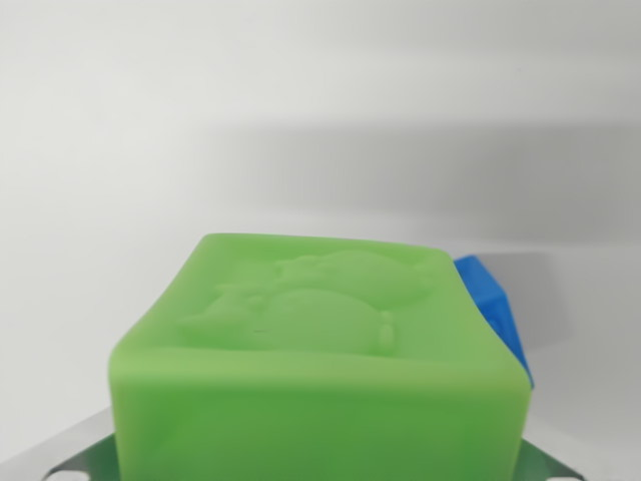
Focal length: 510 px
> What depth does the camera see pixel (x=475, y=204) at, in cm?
~26.4 cm
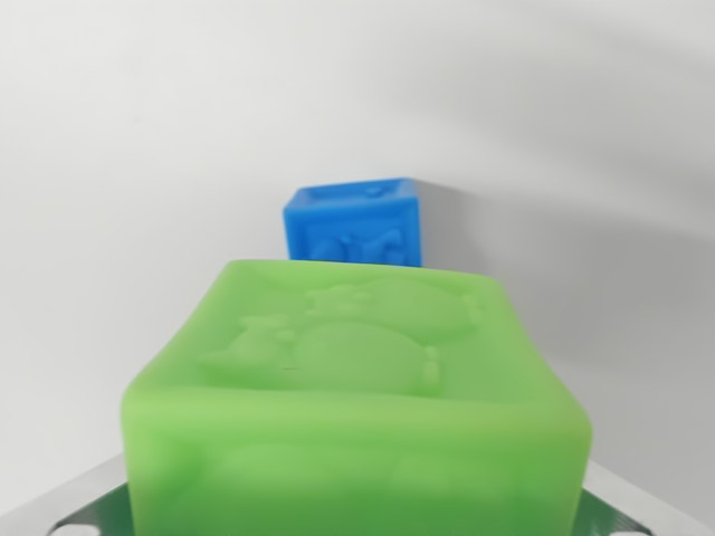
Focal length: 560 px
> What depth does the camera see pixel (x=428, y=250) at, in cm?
~27.3 cm
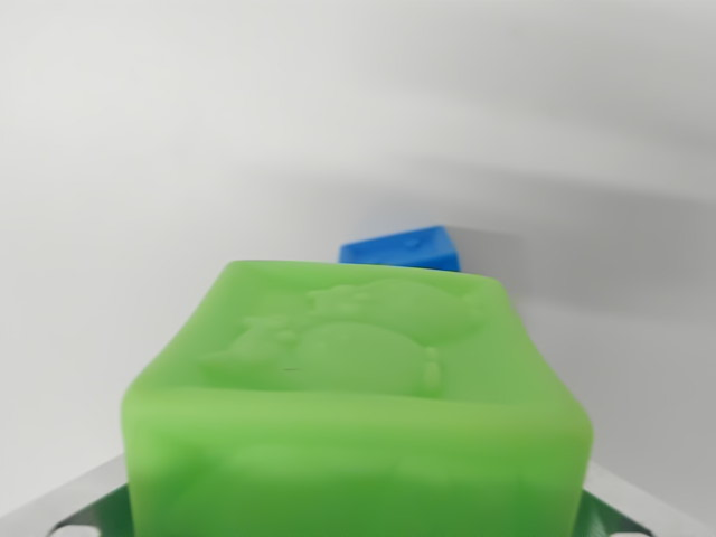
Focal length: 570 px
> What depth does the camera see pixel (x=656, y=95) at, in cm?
~26.6 cm
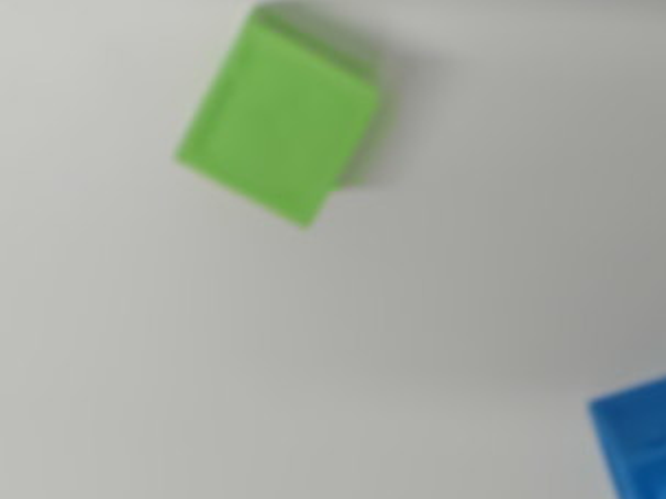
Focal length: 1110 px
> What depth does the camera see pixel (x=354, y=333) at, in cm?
~45.0 cm
